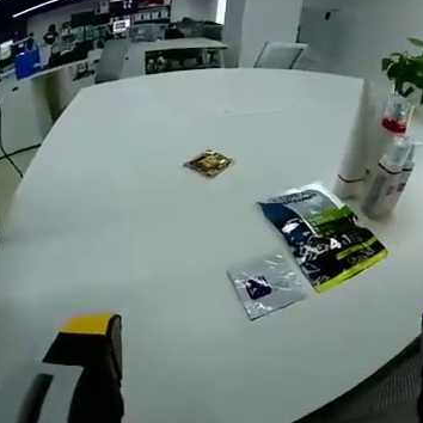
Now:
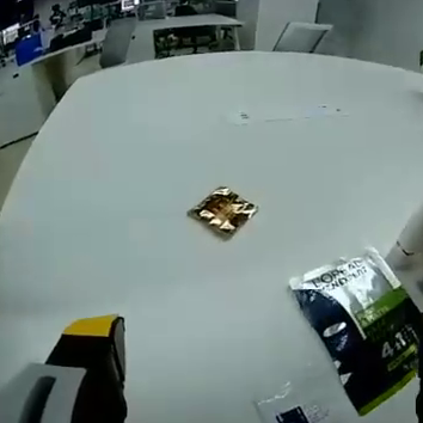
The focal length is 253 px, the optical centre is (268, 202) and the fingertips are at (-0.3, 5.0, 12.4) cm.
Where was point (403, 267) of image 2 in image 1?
[348, 197]
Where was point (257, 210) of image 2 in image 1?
[235, 162]
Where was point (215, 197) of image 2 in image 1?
[204, 155]
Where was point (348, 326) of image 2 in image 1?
[300, 225]
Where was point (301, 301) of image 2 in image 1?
[264, 209]
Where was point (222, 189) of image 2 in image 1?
[209, 151]
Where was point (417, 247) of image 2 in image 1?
[351, 173]
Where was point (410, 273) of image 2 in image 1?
[355, 201]
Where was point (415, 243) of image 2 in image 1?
[349, 169]
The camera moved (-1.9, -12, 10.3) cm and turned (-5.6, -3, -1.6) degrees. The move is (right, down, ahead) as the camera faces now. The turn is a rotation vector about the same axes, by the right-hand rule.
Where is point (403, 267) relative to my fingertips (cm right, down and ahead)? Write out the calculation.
In image 1: (348, 197)
Lens distortion: too large to triangulate
Estimated depth ≈ 27.0 cm
Right of the camera ≈ 16.5 cm
Down from the camera ≈ 7.9 cm
Offset = (right, down, depth) − fingertips = (16.5, 7.9, 27.0) − (-0.3, 5.0, 12.4) = (16.8, 2.9, 14.6) cm
If I closed now, would that point be between the fingertips? no
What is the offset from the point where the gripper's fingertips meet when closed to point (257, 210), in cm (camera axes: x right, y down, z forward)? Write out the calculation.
In image 1: (235, 162)
Lens distortion: small
With the camera's turn undone = (235, 162) rotated by (5.6, 3, 1.6) degrees = (249, 136)
Parallax in y = 136 − 210 = -74 px
Pixels from centre = 136 − 202 = -66 px
Depth = (focal length × move down − pixels from centre × move ahead) ÷ parallax = (253 × (-12) − (-66) × 10.3) ÷ (-74) = (-3036 − (-679.8)) ÷ (-74) = -2356.2 ÷ (-74) = 31.8 cm
Right of the camera = (x − centre x) × depth ÷ focal length = (257 − 268) × 31.8 ÷ 253 = -1.4 cm
Down from the camera = (y − centre y) × depth ÷ focal length = (210 − 202) × 31.8 ÷ 253 = 1.0 cm
Offset = (right, down, depth) − fingertips = (-1.4, 1.0, 31.8) − (-0.3, 5.0, 12.4) = (-1.1, -4.0, 19.4) cm
If I closed now, would that point be between the fingertips? no
